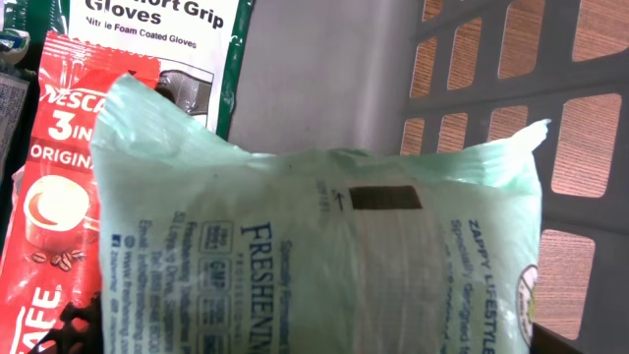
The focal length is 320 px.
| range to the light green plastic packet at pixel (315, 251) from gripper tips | 0.044 m. |
